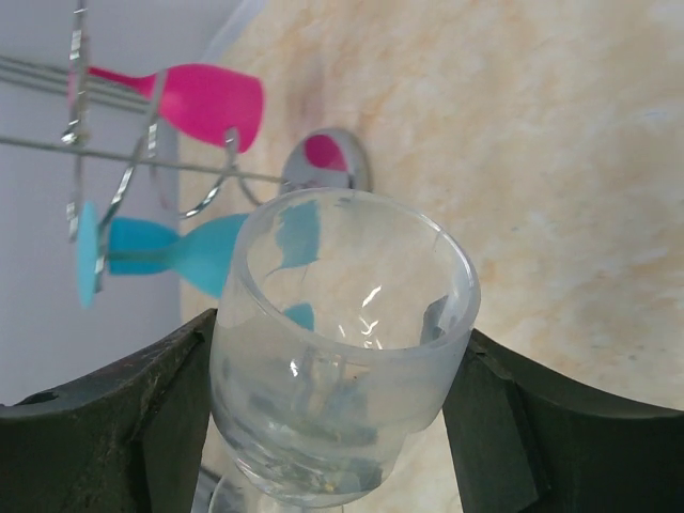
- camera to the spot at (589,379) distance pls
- Close to 259mm.
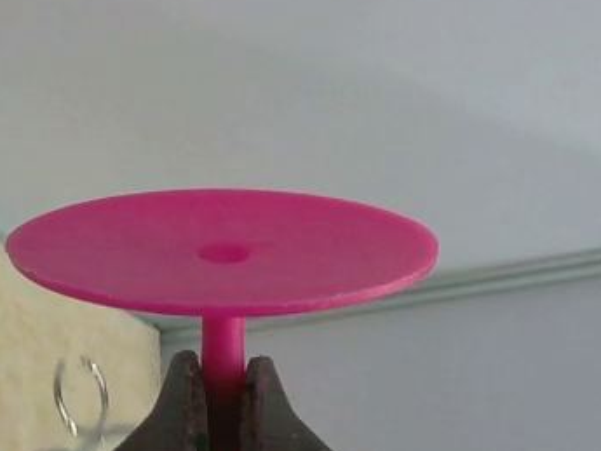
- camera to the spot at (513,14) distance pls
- Close to 520mm.
